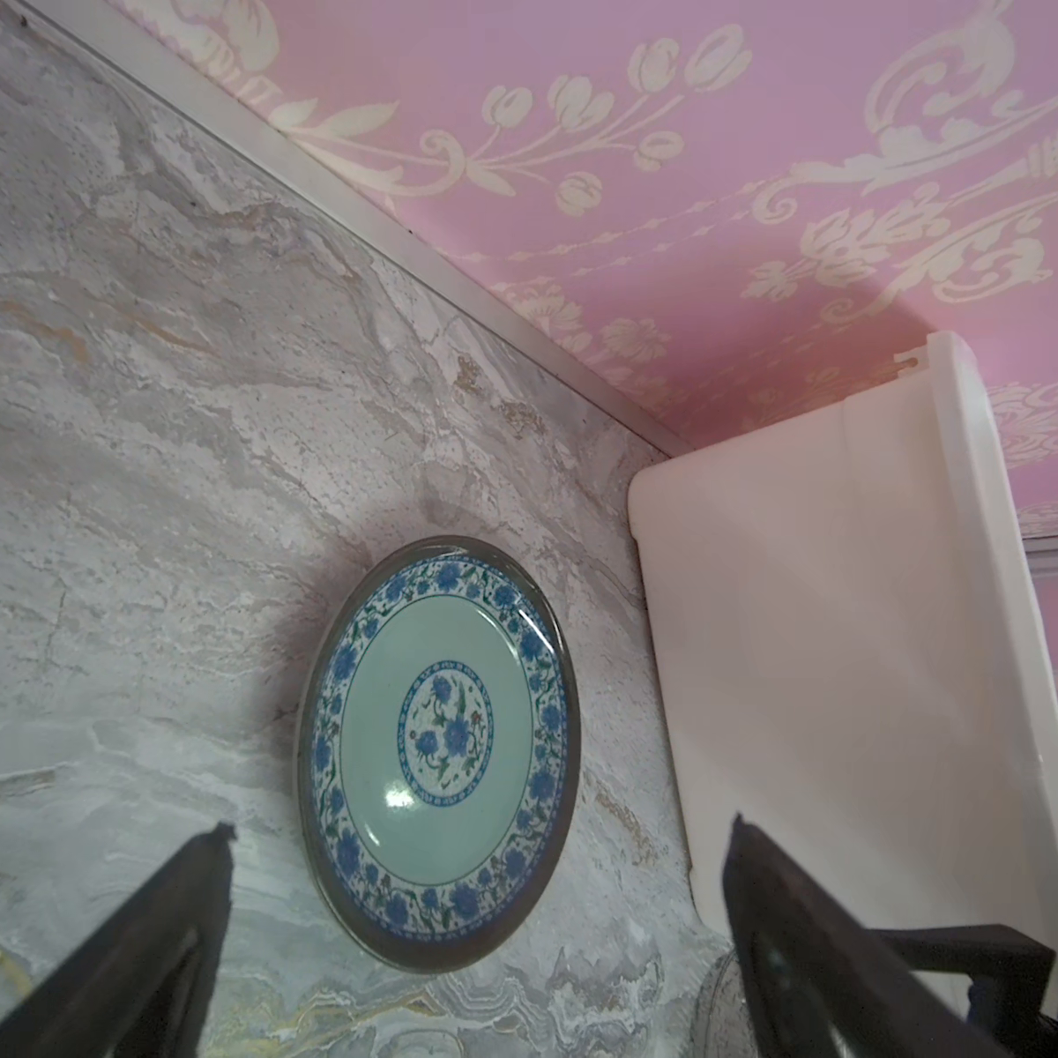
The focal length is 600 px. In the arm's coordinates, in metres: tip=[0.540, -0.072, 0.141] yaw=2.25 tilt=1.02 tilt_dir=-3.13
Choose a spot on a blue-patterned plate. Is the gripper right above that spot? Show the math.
Blue-patterned plate: pixel (441, 703)
Going straight down, the gripper lands at: (177, 786)
Gap right in the image ≈ 0.102 m
Gap up in the image ≈ 0.022 m
Image right, in the arm's axes = (cos(yaw), sin(yaw)) = (cos(2.25), sin(2.25)) = (-0.628, 0.778)
Image up, in the arm's axes = (-sin(yaw), cos(yaw)) = (-0.778, -0.628)
Move = gap right * image right + gap up * image up = 0.102 * (-0.628, 0.778) + 0.022 * (-0.778, -0.628) = (-0.081, 0.066) m
New position = tip + move = (0.540, -0.072) + (-0.081, 0.066) = (0.459, -0.006) m
Distance to move = sqrt((-0.081)^2 + 0.066^2) = 0.104 m
Lined up (within 0.02 m)? 0.104 >= 0.02, so no
